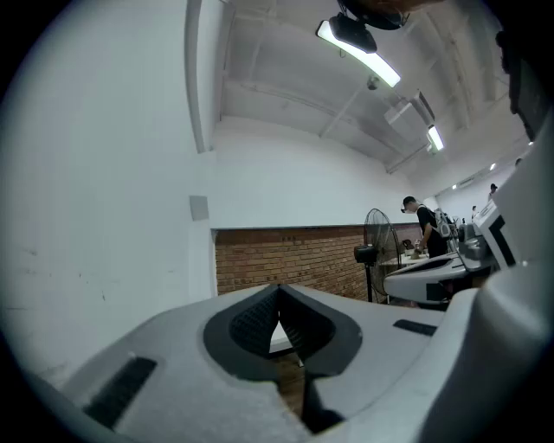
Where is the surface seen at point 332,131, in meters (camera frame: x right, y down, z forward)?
(1.054, -1.724, 2.089)

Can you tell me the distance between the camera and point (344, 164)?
2.108 metres

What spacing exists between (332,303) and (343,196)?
2026mm

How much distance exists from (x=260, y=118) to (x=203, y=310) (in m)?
2.412

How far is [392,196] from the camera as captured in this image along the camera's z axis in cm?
249.9

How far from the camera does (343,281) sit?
5.106 ft

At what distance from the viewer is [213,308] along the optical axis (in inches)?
2.61

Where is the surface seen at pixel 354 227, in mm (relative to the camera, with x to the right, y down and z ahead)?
(1235, 109, 1917)

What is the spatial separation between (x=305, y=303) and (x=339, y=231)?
1.936 m

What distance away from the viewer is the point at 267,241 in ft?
4.654

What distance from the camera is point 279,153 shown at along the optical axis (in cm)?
165.7

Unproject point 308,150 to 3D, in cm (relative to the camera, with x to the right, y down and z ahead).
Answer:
(49.3, -113.3, 189.3)

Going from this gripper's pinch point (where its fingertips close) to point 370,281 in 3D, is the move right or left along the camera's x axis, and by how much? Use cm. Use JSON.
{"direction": "right", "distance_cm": 88.0}

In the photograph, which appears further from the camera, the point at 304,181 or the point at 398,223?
the point at 398,223

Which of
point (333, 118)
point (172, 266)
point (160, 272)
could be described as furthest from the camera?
point (333, 118)

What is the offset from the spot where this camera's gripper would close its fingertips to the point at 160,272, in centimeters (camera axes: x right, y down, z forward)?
(-58.1, 20.1, 37.7)

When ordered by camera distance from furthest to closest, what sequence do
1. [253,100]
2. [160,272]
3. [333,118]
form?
[333,118] > [253,100] > [160,272]

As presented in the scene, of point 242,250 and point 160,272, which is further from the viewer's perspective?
point 242,250

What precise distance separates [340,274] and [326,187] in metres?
1.220

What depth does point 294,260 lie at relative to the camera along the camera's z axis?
1.445m

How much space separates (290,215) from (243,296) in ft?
4.450

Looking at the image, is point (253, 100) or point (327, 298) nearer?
point (327, 298)

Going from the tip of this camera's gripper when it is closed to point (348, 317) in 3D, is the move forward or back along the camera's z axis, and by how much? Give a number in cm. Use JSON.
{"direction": "back", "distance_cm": 5.5}

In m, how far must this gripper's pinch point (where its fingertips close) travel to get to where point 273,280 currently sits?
1.327

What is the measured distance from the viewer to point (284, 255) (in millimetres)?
1428

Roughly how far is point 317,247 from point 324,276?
0.380 metres

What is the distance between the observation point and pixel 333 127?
2.009 m
